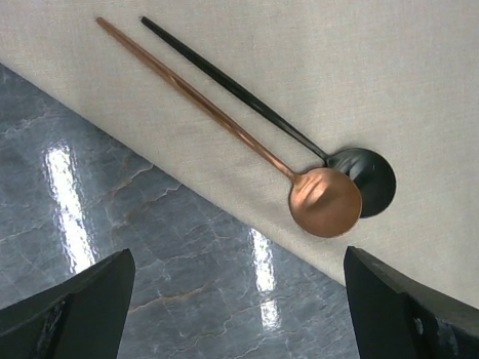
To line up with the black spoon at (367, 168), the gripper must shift right.
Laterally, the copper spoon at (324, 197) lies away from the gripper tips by 59 mm right.
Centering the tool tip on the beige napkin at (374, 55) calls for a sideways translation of 98 mm right.
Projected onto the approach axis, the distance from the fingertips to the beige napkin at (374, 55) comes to 190 mm.
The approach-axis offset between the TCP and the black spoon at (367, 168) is 124 mm.
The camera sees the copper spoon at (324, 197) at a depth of 283 mm.
